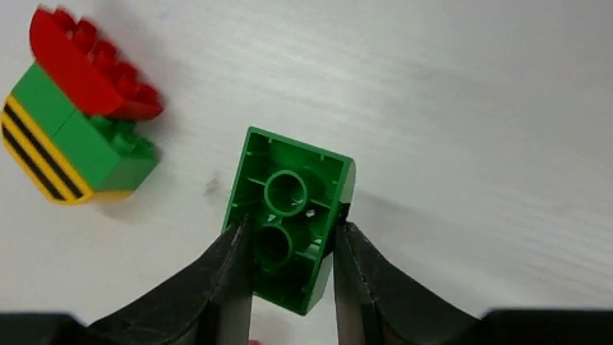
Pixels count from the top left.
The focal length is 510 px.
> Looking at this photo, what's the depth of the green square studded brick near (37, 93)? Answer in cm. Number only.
22.1
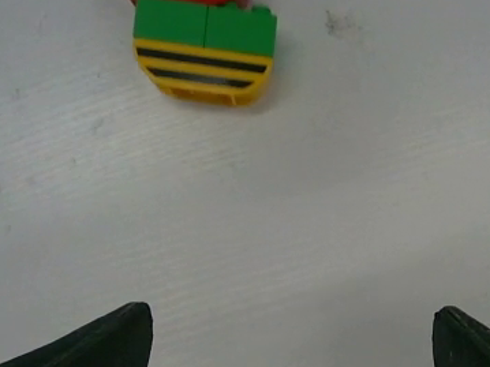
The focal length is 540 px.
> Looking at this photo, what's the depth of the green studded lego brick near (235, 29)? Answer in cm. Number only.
24.0
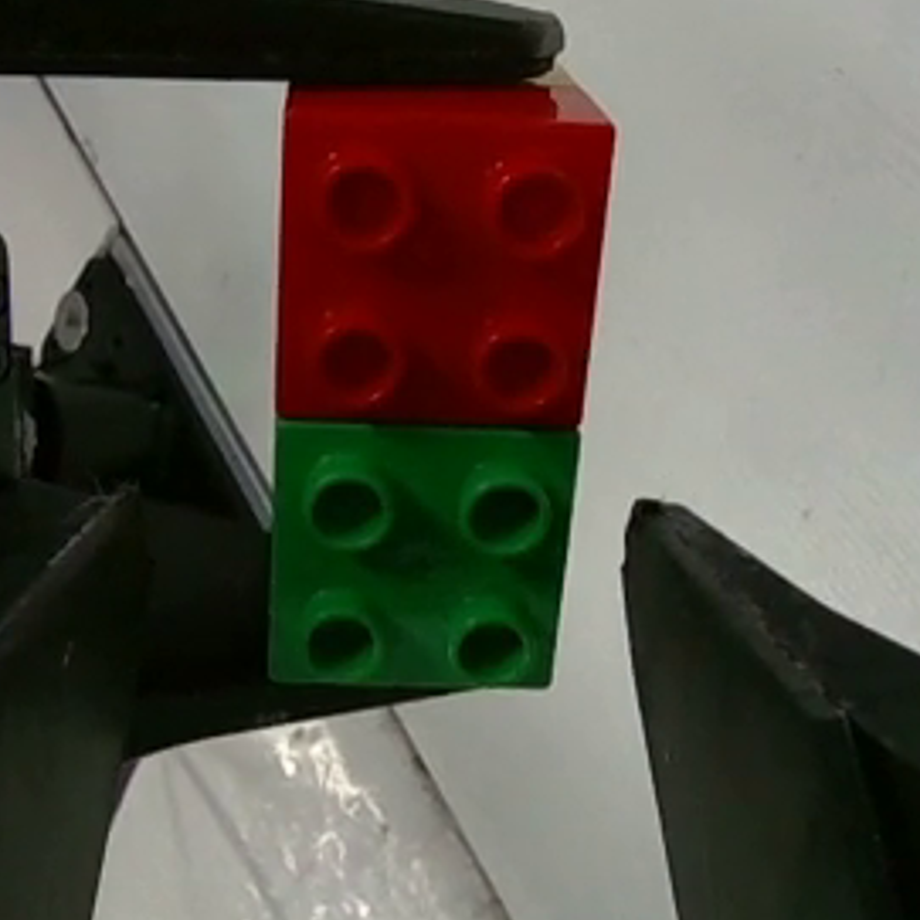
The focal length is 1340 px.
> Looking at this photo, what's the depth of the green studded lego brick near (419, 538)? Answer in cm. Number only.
14.0
